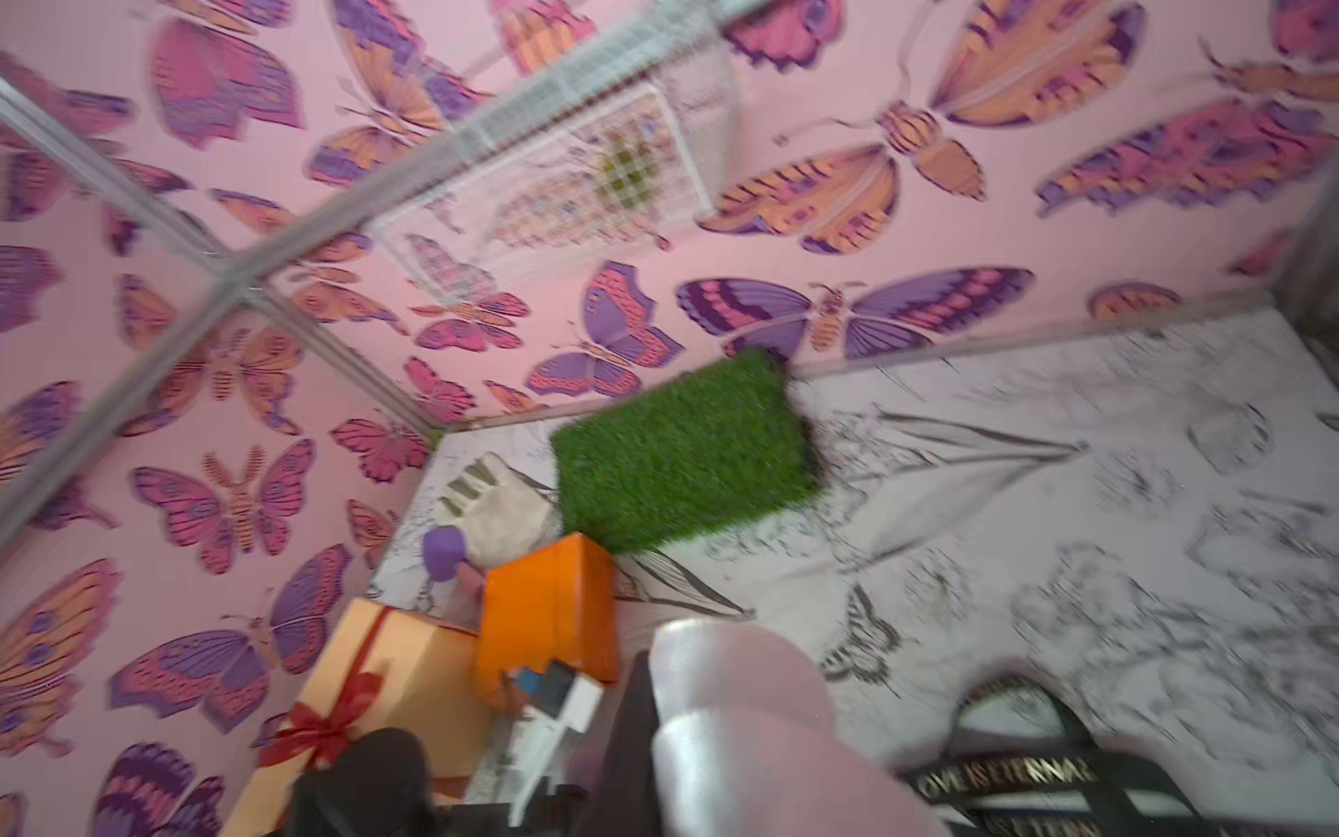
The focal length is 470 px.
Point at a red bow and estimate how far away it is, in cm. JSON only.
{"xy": [318, 734], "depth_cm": 45.6}
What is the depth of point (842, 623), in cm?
43.5
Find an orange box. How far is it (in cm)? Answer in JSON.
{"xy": [546, 594], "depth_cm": 50.7}
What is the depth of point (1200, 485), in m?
0.375
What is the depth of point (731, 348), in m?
0.649
